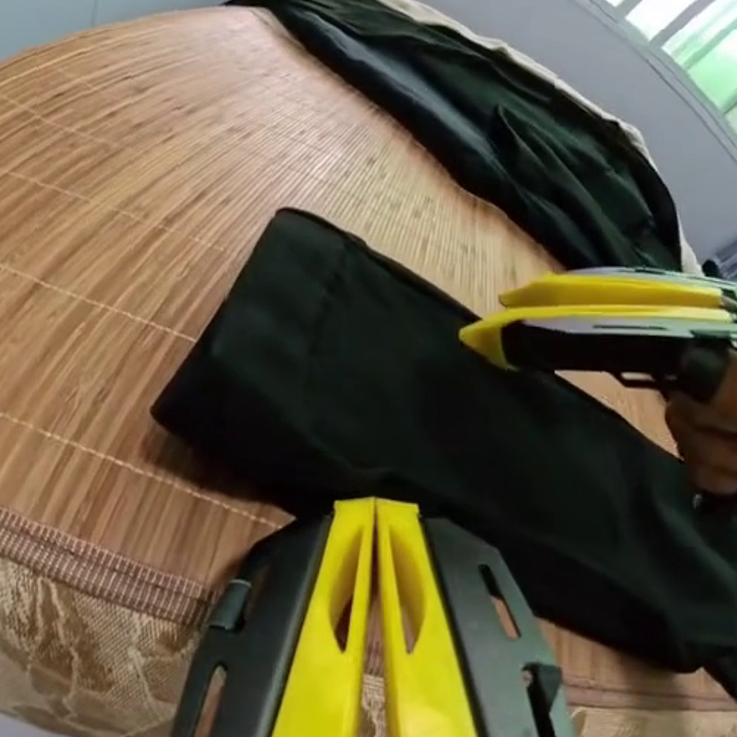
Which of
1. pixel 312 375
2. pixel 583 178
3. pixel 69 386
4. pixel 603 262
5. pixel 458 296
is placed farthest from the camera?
pixel 583 178

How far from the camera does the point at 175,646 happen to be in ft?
0.52

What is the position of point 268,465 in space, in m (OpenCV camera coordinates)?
(-0.056, 0.052, 0.223)

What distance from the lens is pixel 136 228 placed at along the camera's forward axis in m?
0.31

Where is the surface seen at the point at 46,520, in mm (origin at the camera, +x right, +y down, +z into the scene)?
(-162, 61, 160)

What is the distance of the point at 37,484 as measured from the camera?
0.17m

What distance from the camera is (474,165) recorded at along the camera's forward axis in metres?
0.69

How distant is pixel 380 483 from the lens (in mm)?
246

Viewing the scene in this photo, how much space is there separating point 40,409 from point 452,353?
301 mm

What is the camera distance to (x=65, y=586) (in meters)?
0.15

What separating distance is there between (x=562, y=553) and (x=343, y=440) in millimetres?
204

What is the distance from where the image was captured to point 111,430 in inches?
8.11

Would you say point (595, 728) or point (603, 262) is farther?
point (603, 262)

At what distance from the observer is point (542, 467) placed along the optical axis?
334 mm

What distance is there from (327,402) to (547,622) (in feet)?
0.78

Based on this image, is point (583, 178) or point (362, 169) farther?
point (583, 178)

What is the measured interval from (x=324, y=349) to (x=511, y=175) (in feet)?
2.00

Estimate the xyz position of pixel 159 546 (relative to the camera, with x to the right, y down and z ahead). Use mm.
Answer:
(-108, 83, 180)

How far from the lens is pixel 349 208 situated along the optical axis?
1.566ft

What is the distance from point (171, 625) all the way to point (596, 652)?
1.095ft

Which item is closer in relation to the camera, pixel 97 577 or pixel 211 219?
pixel 97 577

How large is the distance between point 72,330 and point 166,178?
208mm

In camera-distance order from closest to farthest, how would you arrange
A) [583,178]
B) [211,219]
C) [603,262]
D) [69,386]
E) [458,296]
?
1. [69,386]
2. [211,219]
3. [458,296]
4. [603,262]
5. [583,178]
